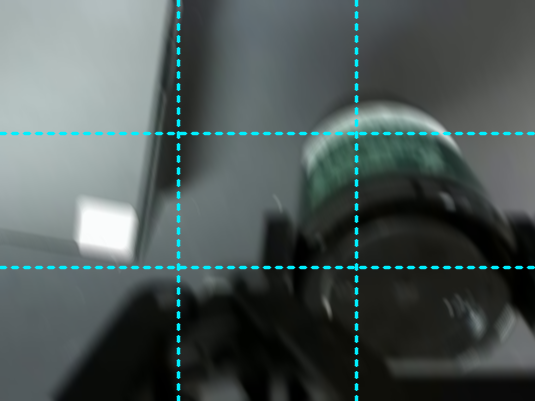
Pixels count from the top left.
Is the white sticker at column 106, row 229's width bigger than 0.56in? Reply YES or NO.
YES
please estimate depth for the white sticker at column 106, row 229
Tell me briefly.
Approximately 10.7in.
